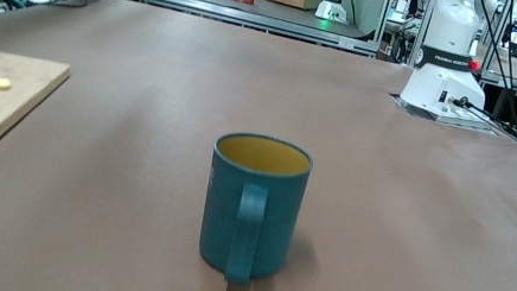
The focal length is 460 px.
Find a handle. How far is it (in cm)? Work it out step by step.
Location: (249, 220)
Endpoints: (236, 281), (257, 185)
Apparent size = √((257 - 236)² + (281 - 185)²) = 98 px
Real size ≈ 7.5 cm
Distance = focal length × real size / apparent size = 460 × 7.5 / 98 = 35.2 cm
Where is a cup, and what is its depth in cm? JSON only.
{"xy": [273, 194], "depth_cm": 34.2}
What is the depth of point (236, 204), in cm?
34.3
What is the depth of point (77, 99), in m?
0.640
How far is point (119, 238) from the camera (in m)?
0.376
